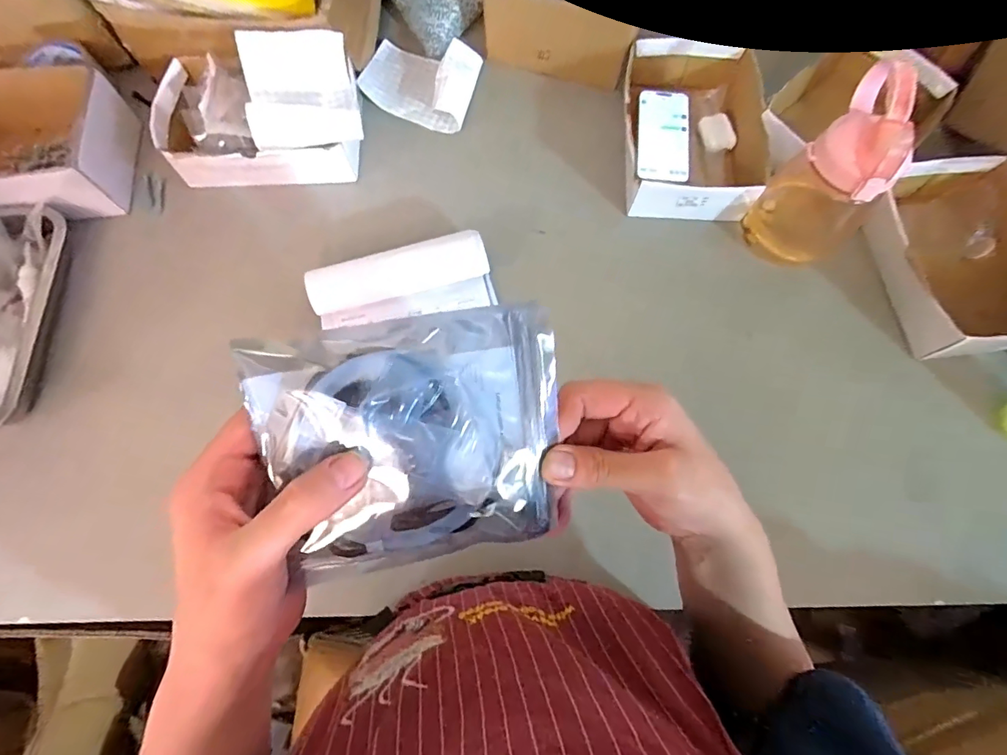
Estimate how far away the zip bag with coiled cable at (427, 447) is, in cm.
24.0
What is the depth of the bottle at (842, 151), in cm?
55.3
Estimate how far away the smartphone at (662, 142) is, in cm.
67.4
